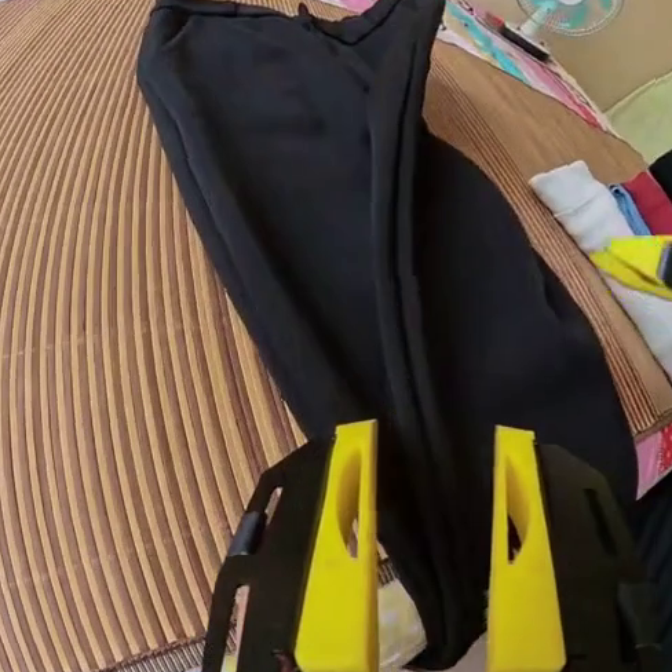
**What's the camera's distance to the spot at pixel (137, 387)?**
about 20.0 cm

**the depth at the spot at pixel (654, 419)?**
about 32.7 cm

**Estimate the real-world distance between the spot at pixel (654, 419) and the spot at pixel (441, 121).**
about 45.6 cm

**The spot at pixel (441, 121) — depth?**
about 47.2 cm

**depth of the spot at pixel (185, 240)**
about 25.3 cm

